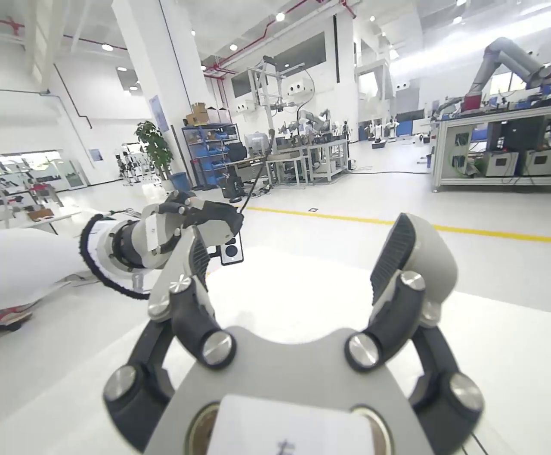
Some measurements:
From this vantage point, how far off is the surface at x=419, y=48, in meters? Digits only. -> 5.14
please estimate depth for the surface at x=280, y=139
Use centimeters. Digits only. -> 428
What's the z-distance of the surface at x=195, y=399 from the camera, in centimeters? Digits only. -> 5
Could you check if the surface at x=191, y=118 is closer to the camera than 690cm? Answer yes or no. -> Yes.
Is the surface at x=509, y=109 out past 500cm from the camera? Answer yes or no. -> No.
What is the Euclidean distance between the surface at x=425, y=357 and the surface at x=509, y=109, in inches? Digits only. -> 142
